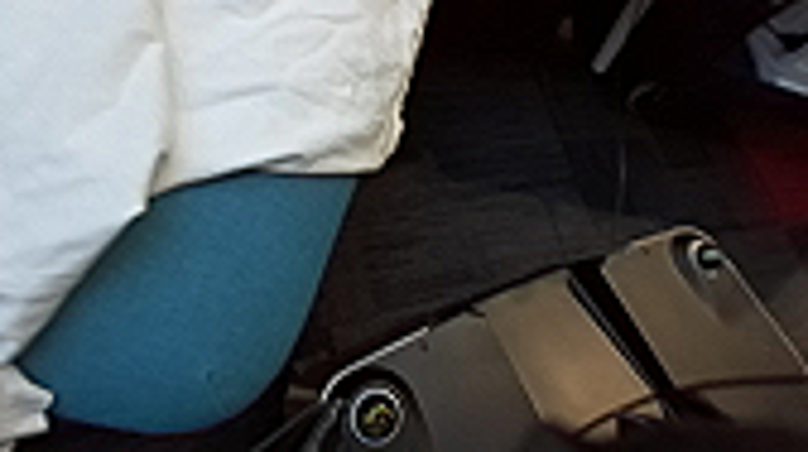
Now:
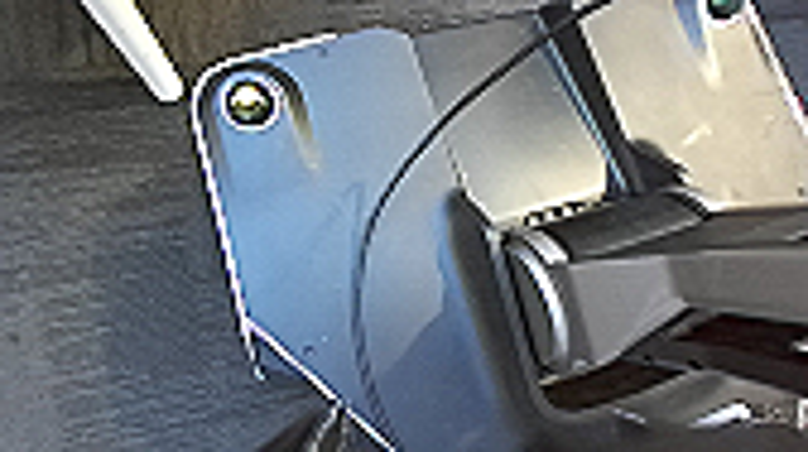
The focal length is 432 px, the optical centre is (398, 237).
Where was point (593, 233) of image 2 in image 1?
out of view
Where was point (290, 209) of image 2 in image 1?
out of view
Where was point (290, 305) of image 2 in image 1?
out of view
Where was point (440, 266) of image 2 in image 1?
out of view
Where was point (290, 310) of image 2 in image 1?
out of view
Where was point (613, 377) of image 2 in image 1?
out of view
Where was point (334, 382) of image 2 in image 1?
out of view
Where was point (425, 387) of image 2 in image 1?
out of view
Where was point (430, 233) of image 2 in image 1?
out of view
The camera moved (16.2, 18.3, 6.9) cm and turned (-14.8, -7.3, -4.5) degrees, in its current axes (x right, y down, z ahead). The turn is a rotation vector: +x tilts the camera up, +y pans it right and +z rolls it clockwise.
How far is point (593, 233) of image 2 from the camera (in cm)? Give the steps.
Same point in image 1: out of view, so can't triangulate
Estimated depth ≈ 34.4 cm
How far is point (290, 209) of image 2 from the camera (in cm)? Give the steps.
Same point in image 1: out of view, so can't triangulate
Estimated depth ≈ 39.2 cm
